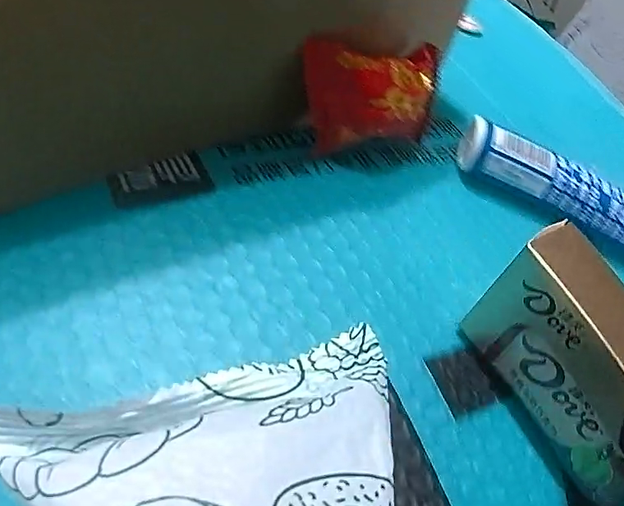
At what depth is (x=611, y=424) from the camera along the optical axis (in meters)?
0.125

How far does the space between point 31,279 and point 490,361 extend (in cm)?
15.4

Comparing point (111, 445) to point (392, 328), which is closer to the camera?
point (111, 445)

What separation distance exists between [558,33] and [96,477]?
2.187 metres

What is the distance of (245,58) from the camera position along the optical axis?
0.569ft

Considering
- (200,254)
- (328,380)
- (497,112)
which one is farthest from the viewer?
(497,112)

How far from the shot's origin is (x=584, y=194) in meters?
0.223

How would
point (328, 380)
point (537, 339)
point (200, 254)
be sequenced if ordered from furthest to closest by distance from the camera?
point (200, 254), point (537, 339), point (328, 380)

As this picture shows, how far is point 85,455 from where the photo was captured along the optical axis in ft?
0.223

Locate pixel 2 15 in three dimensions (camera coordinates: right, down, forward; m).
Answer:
(-0.078, -0.071, 0.109)

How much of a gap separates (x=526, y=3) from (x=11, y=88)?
2275mm

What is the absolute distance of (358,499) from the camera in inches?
3.06

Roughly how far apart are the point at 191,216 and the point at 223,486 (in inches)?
4.73

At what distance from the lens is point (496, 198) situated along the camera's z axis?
0.754 ft

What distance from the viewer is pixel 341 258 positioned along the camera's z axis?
0.583 feet

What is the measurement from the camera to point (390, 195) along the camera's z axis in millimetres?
208

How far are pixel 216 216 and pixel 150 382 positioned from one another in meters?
0.068

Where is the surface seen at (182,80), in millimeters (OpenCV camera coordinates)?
(-42, -62, 166)

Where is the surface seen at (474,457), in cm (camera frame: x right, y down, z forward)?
(5.1, 5.9, 14.0)

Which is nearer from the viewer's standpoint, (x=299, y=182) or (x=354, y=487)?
(x=354, y=487)

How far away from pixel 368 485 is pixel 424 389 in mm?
74

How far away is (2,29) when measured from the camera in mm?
112
